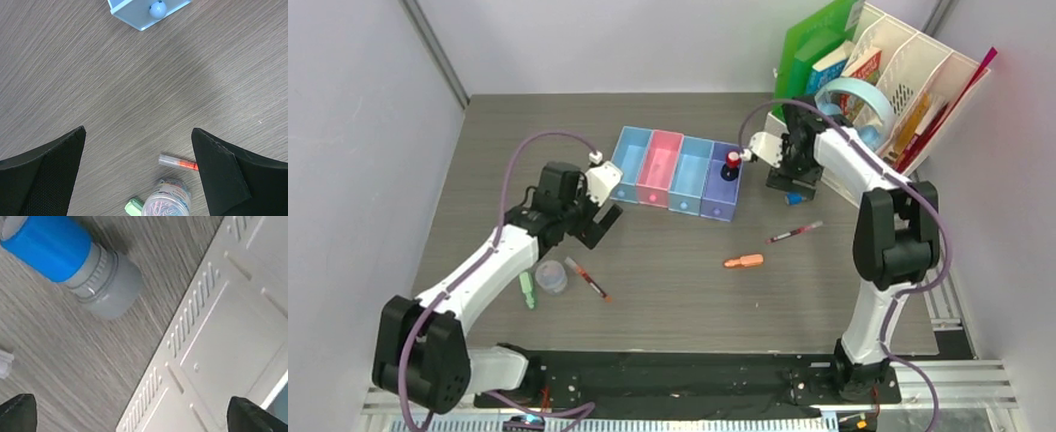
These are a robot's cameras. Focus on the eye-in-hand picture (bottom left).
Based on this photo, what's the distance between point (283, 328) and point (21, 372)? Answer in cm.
Close to 15 centimeters.
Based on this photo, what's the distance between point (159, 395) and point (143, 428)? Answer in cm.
Close to 3 centimeters.
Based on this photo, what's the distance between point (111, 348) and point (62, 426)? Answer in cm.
Close to 8 centimeters.
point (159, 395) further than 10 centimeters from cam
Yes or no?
yes
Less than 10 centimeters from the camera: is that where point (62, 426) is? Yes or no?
no
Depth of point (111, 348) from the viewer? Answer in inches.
10 inches.
